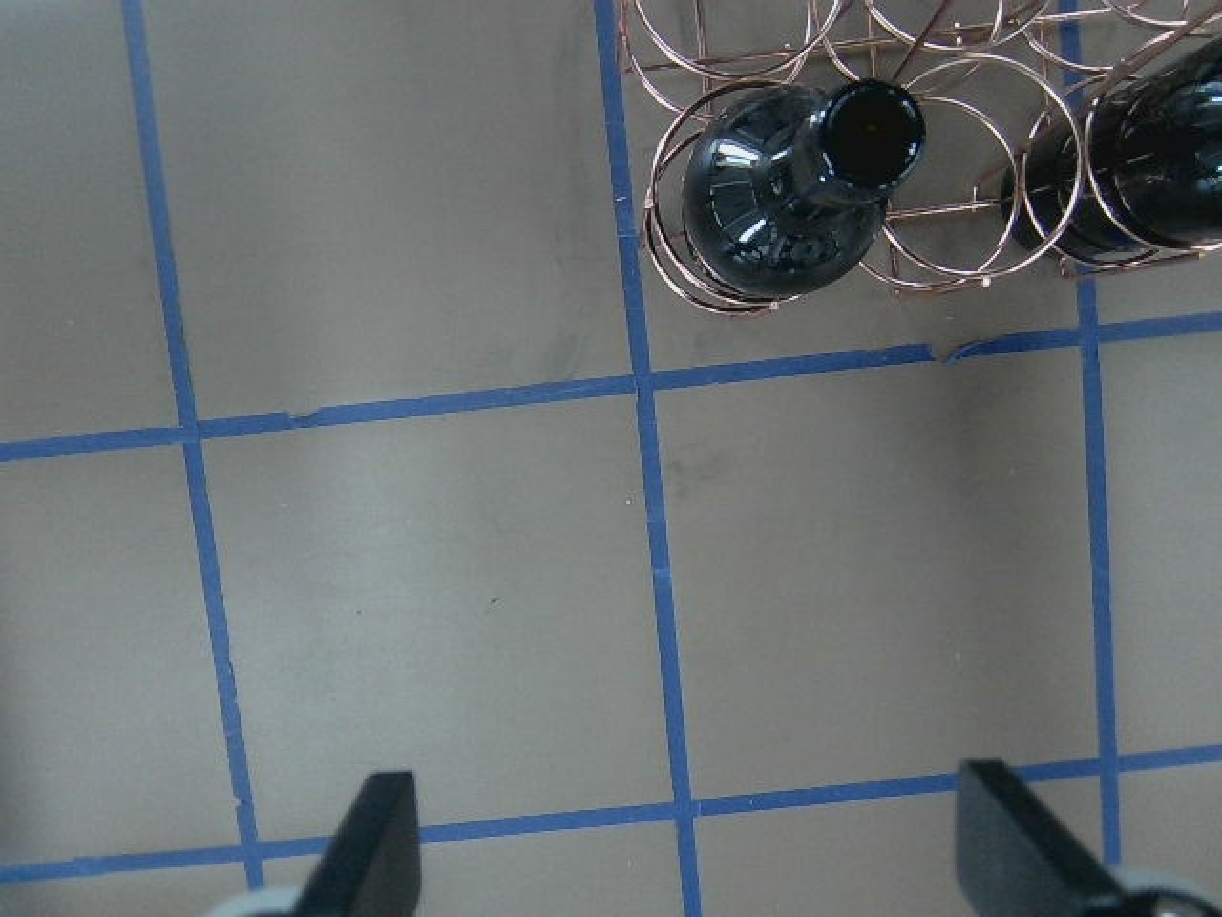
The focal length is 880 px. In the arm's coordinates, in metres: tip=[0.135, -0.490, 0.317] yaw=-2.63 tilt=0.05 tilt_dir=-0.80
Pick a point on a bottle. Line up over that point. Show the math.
Bottle: pixel (795, 170)
Going straight down, the gripper lands at: (647, 539)
Offset right in the picture ≈ 0.040 m
Offset up in the picture ≈ 0.136 m
Picture right, in the arm's axes = (cos(yaw), sin(yaw)) = (cos(-2.63), sin(-2.63)) = (-0.872, -0.490)
Picture up, in the arm's axes = (-sin(yaw), cos(yaw)) = (0.490, -0.872)
Move = offset right × picture right + offset up × picture up = 0.040 × (-0.872, -0.490) + 0.136 × (0.490, -0.872) = (0.032, -0.138) m
New position = tip + move = (0.135, -0.490) + (0.032, -0.138) = (0.167, -0.628) m
Length of the move = √(0.032² + (-0.138)²) = 0.142 m
Lined up before the move (within 0.02 m)? 0.142 ≥ 0.02, so no
